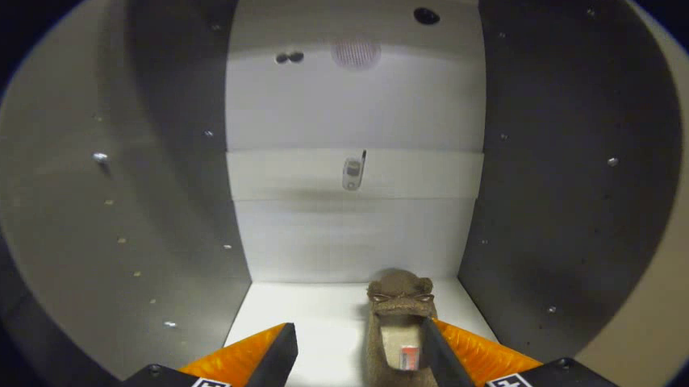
Is it the white bottom shelf at pixel (316, 368) or the small metal fitting at pixel (352, 172) that's farther from the camera?
Answer: The small metal fitting
Do you think pixel (370, 64) or pixel (488, 375) is closer to the camera?
Answer: Pixel (488, 375)
distance pixel (488, 375) and the white bottom shelf at pixel (316, 368)
Answer: 218 mm
Can you tell how far pixel (345, 170) is from the camera?
Answer: 327 mm
